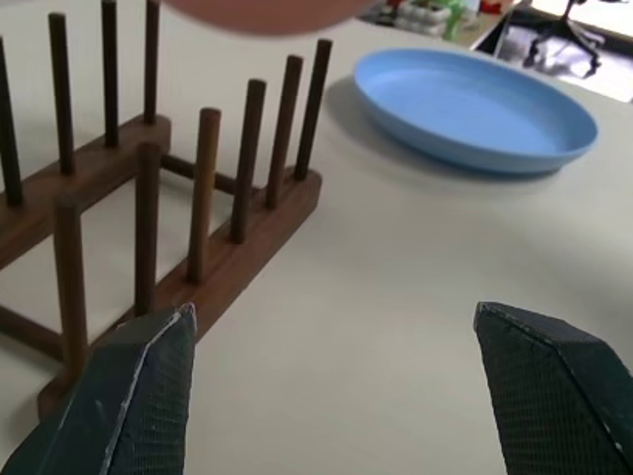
[request] I'm trying to tell which is farther from the camera, the surface at column 291, row 195 or the thin upright pegs seen at column 5, row 121.
[reply] the surface at column 291, row 195
[request] How much extra distance from the camera does the surface at column 78, row 178 have compared with the surface at column 248, row 333?
[reply] 4.8 centimeters
[request] The thin upright pegs seen at column 5, row 121 and the surface at column 104, row 14: distance?
[reply] 8.0 centimeters
[request] Report the point-to-point distance between the surface at column 8, row 144 and the surface at column 78, row 178.
[reply] 5.3 centimeters
[request] Guess how far the surface at column 8, row 144 is from the lens.
[reply] 26.0 centimeters
[request] Tell me how far into the scene the surface at column 316, row 381 sits, measured from the camera.
[reply] 24.6 centimeters
[request] Depth of the surface at column 514, row 285 from the viewer?
[reply] 33.0 centimeters
